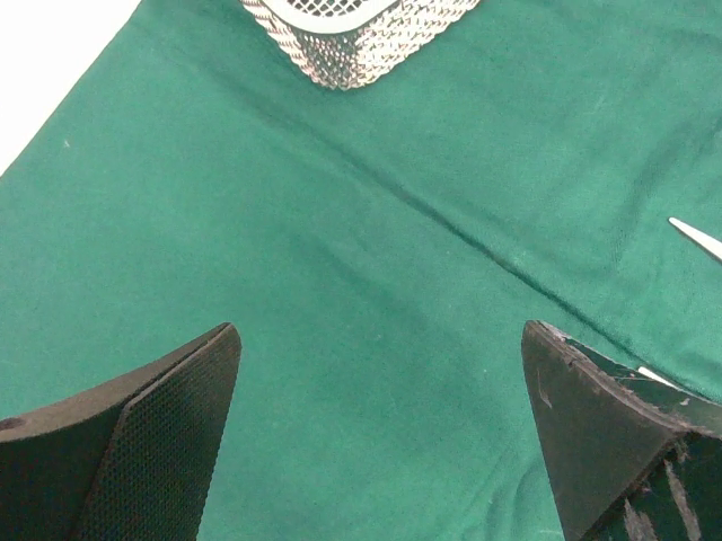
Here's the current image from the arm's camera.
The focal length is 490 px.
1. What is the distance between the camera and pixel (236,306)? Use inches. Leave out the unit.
9.7
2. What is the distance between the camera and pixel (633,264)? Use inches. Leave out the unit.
9.1
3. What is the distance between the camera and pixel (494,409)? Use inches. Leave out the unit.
8.9
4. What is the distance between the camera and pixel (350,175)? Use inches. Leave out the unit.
9.9
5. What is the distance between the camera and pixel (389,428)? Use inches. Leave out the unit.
9.1
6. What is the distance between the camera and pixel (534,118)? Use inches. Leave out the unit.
9.7
